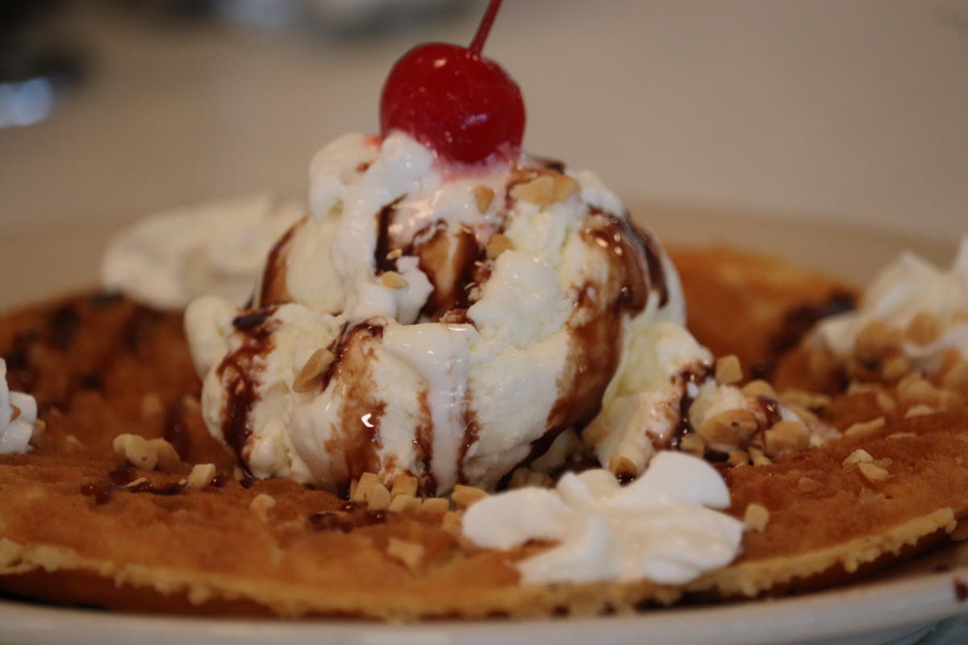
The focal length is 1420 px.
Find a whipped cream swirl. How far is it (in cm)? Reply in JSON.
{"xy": [615, 525], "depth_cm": 17.5}
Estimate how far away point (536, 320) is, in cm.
20.3
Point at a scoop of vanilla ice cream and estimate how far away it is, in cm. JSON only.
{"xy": [437, 322], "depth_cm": 20.2}
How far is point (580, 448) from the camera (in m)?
0.212
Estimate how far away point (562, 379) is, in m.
0.201
